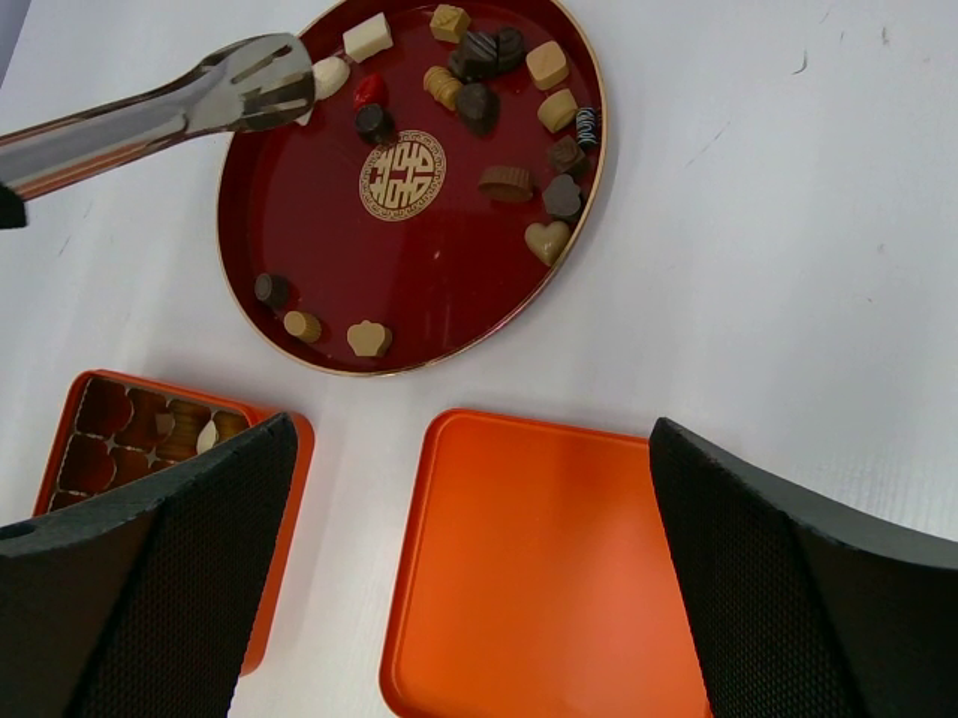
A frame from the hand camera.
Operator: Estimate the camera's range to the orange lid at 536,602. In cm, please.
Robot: 33.4 cm
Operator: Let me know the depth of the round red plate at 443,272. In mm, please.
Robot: 393 mm
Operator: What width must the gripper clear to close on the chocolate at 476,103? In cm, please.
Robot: 3.2 cm
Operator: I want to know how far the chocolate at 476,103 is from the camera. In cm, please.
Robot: 39.1 cm
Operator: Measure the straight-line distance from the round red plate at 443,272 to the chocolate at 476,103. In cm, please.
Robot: 11.5 cm
